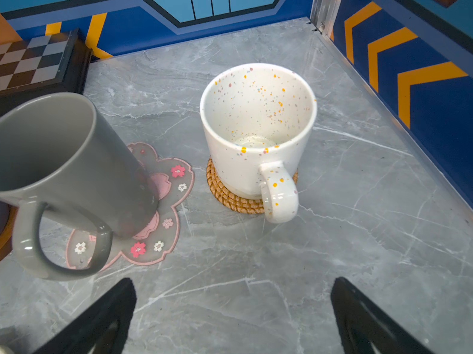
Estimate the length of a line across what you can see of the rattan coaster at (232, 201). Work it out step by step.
Real span: about 7.4 cm
Opposite edges: (206, 173), (255, 213)
Span in pixels = sqrt((255 - 206)^2 + (213 - 173)^2) = 63 px
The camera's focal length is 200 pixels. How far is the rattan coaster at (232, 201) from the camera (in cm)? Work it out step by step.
Distance = focal length * real span / span in pixels = 200 * 7.4 / 63 = 23.5 cm
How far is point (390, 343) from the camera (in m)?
0.060
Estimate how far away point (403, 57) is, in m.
0.298
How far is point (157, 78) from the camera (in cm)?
34.7
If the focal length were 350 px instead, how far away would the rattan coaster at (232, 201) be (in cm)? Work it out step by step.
Distance = focal length * real span / span in pixels = 350 * 7.4 / 63 = 41.1 cm
